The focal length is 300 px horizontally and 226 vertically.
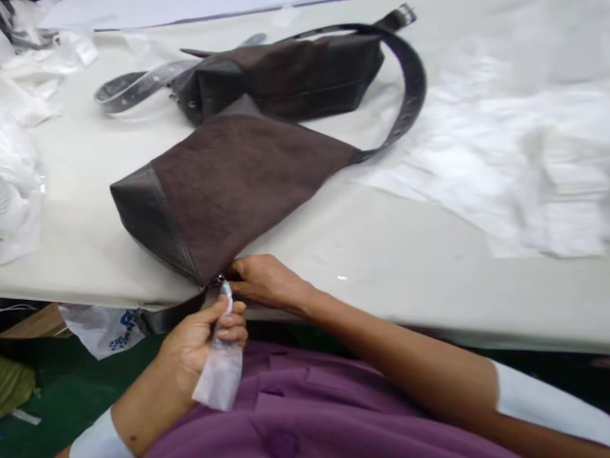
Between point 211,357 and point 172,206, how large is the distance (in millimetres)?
211

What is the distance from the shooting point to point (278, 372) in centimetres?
28.8

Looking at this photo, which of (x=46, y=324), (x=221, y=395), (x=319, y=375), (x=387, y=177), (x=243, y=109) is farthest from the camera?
(x=46, y=324)

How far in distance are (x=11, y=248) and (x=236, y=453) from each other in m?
0.47

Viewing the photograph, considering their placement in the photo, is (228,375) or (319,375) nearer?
(228,375)

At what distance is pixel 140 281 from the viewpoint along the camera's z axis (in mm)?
375

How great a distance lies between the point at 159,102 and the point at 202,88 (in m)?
0.17

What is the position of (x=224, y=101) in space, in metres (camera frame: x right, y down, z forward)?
(-0.132, -0.286, 0.522)

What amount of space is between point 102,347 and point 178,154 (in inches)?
35.66

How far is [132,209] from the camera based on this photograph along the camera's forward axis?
309mm

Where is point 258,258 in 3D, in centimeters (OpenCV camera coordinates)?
(-4.9, 4.3, 34.4)

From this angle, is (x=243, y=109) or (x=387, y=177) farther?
(x=387, y=177)

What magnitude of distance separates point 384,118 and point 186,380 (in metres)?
0.59

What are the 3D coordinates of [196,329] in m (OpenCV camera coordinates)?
(-0.102, 0.136, 0.285)

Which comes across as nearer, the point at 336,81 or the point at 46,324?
the point at 336,81

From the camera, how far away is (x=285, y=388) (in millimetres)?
280

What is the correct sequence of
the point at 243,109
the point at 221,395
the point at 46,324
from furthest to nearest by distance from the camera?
1. the point at 46,324
2. the point at 243,109
3. the point at 221,395

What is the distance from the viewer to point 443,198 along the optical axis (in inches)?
20.59

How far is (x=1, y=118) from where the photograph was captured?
1.266 feet

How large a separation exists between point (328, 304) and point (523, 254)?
0.29 m

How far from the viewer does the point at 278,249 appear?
17.55 inches

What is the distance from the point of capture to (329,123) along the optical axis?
0.58m

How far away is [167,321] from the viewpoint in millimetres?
331
